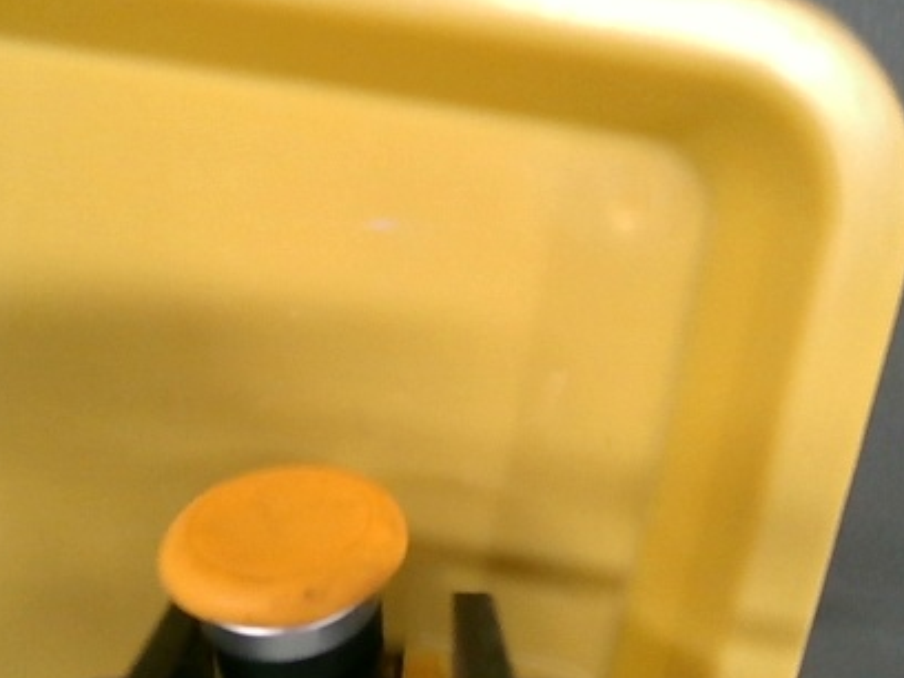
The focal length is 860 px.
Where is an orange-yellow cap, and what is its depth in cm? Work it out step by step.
Pixel: (282, 546)
Opposite edges: (159, 572), (405, 523)
Size in the image = √((405 − 159)² + (572 − 523)²) = 251 px
Actual size ≈ 4.0 cm
Depth = focal length × actual size ÷ size in the image = 860 × 4.0 ÷ 251 = 13.7 cm
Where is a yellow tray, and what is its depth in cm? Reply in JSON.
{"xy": [85, 196], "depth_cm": 16.6}
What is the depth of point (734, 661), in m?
0.152
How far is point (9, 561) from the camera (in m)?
0.181
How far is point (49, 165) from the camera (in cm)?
16.5
